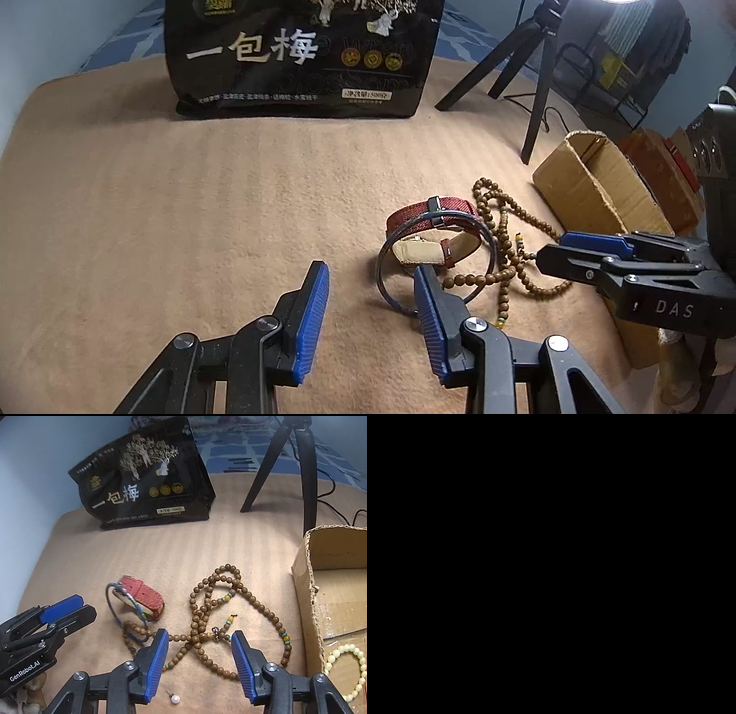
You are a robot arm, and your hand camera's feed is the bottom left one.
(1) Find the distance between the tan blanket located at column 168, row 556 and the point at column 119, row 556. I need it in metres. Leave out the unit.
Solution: 0.092
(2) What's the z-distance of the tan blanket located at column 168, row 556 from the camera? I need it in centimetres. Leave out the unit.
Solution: 23.9
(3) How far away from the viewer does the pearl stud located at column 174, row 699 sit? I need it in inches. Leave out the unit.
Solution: 4.9
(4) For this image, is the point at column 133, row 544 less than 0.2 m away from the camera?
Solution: Nope
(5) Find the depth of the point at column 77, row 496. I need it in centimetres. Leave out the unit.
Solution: 55.1
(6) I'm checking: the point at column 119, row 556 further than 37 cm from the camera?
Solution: Nope
